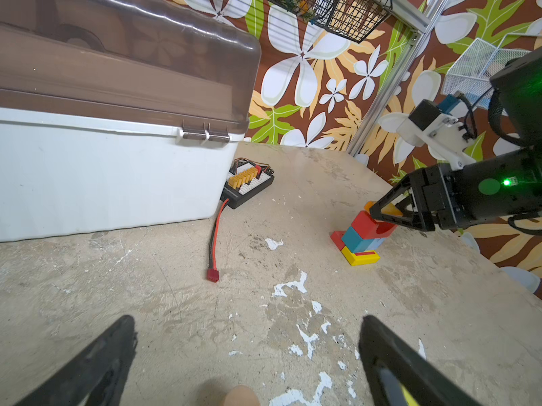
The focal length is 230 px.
### Where is the tower at pixel column 361, row 235 left-right relative to the gripper fingers, and how far in cm? Round it.
18cm to the right

### Camera-to-tower at pixel column 361, row 235 range in cm? Round it.
34cm

